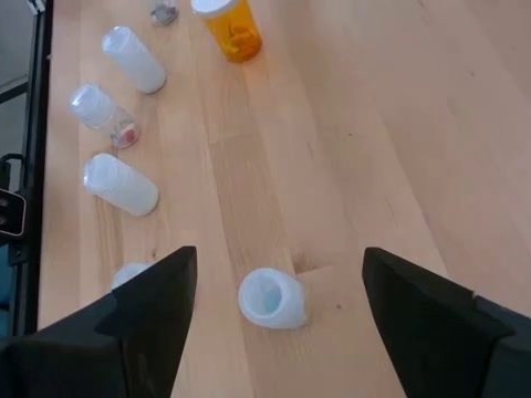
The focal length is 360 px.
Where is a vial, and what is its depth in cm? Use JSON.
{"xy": [95, 110], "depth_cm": 30.4}
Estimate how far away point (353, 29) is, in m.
0.31
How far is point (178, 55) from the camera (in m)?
0.37
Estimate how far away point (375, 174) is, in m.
0.26
